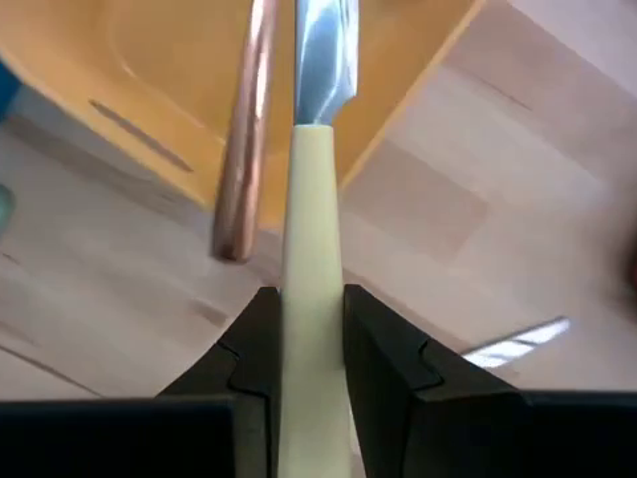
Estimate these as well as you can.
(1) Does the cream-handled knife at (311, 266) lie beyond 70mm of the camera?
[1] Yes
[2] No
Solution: [1]
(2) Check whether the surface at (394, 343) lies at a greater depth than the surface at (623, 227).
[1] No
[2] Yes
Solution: [1]
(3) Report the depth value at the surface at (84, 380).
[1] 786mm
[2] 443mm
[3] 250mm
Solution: [3]
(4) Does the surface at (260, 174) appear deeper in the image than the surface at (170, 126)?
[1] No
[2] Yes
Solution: [1]
